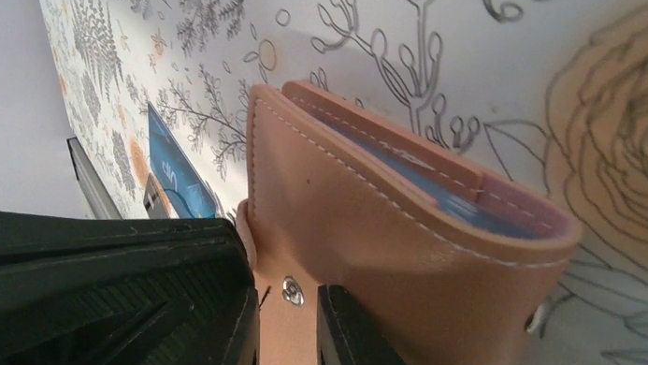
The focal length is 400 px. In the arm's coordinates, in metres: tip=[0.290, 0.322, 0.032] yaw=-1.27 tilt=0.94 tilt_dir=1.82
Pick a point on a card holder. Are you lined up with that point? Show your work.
Card holder: at (373, 215)
Going straight down, the gripper lands at: (315, 295)
Gap right in the picture: about 0.017 m
Gap up in the picture: about 0.030 m
Picture right, in the arm's axes = (cos(yaw), sin(yaw)) = (cos(-1.27), sin(-1.27)) = (0.296, -0.955)
Picture up, in the arm's axes = (-sin(yaw), cos(yaw)) = (0.955, 0.296)
Move = gap right * picture right + gap up * picture up = 0.017 * (0.296, -0.955) + 0.030 * (0.955, 0.296) = (0.034, -0.007) m
New position = tip + move = (0.290, 0.322) + (0.034, -0.007) = (0.324, 0.315) m
Length of the move = sqrt(0.034^2 + (-0.007)^2) = 0.035 m
Lined up (within 0.02 m)? 0.035 >= 0.02, so no
